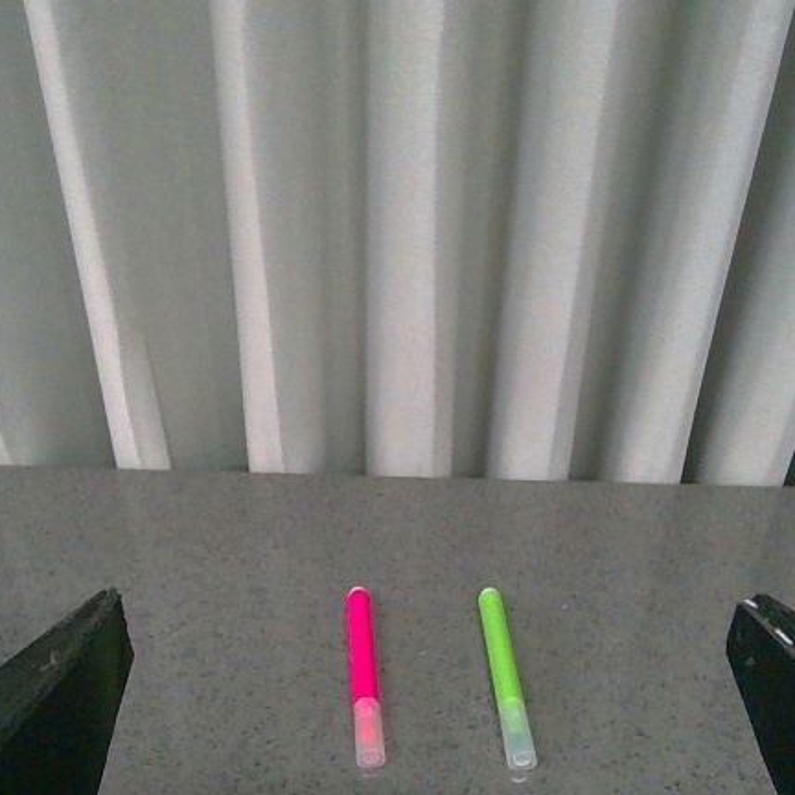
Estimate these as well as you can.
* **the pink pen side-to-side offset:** Left by 4 mm.
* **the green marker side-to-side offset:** Right by 79 mm.
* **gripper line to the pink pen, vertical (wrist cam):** Down by 260 mm.
